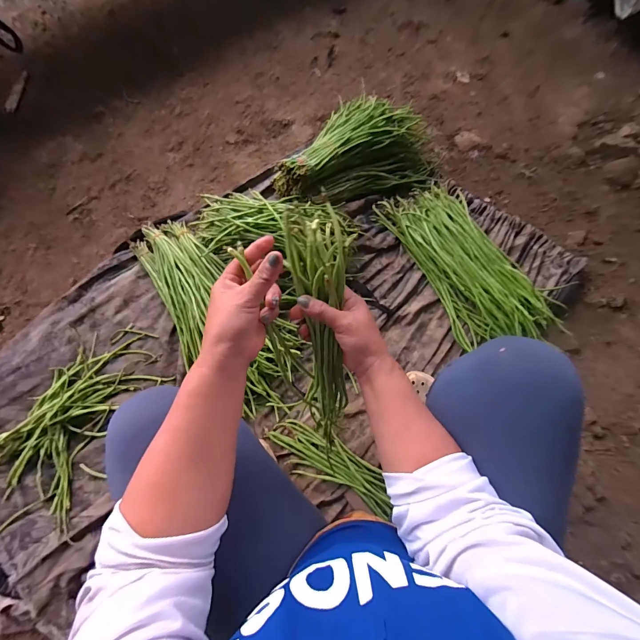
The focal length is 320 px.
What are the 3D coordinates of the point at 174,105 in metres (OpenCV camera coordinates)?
(-0.469, -0.691, 1.028)

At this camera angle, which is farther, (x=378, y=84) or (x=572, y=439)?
(x=378, y=84)

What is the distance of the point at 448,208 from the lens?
869 millimetres

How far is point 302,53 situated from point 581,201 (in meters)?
1.003

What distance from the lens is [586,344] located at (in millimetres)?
807

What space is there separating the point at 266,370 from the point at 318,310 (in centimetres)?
41.3

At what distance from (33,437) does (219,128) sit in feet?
3.139

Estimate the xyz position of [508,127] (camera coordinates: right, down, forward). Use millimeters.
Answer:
(598, -611, 1012)

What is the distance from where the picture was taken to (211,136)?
99.4cm

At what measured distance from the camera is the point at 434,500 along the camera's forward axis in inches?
12.90

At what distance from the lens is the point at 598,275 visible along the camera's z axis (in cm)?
87.2

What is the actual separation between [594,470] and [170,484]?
2.984 feet

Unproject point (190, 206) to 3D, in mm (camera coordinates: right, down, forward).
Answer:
(-369, -325, 909)

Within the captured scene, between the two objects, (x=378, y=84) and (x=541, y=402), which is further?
(x=378, y=84)

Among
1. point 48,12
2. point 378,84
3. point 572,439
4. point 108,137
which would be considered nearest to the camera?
point 572,439

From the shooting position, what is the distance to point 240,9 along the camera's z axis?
119.4cm

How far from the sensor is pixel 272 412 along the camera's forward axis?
0.756 metres

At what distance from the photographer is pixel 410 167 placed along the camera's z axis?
0.922 m

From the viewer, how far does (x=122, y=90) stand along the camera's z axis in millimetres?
1045

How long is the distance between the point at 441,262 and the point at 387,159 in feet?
1.051

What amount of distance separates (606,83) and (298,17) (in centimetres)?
107.7

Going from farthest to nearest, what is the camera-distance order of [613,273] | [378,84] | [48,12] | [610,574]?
[48,12]
[378,84]
[613,273]
[610,574]

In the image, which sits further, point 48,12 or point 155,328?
point 48,12
